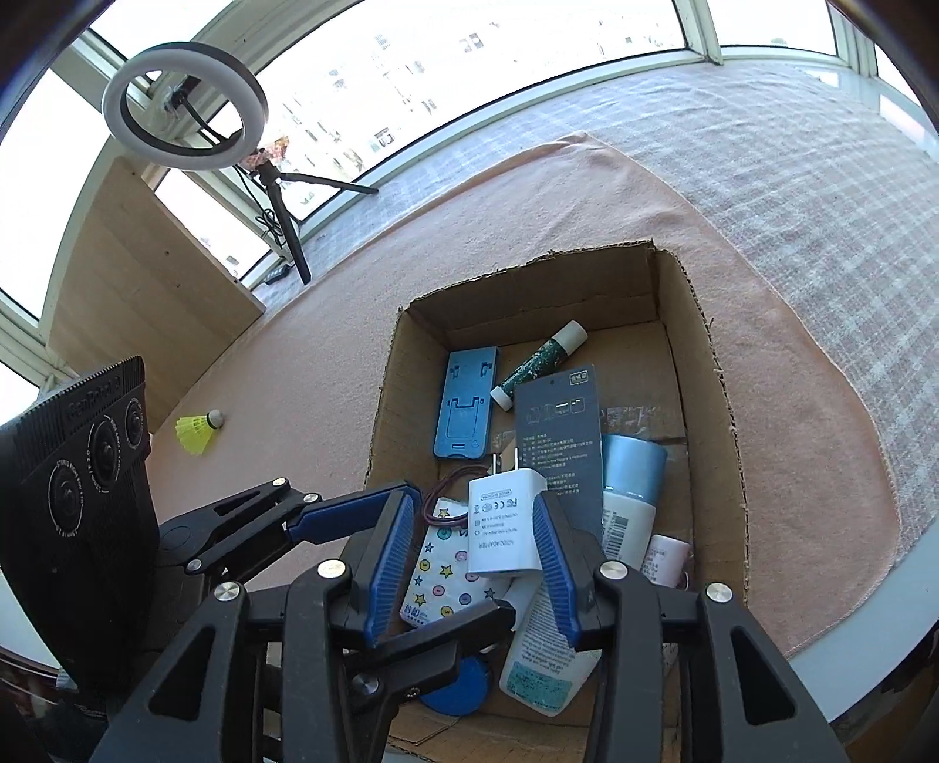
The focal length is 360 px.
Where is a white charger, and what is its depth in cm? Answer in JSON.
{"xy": [503, 547], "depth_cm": 13.1}
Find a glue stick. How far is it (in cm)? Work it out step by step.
Location: (558, 348)
Edges: (497, 402), (582, 328)
Span in the image = √((582 − 497)² + (402 − 328)²) = 113 px
Actual span ≈ 7.0 cm
Distance = focal length × actual span ÷ span in the image = 360 × 7.0 ÷ 113 = 22.3 cm
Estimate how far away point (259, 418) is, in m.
0.39
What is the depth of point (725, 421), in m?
0.12
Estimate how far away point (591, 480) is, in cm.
16.2
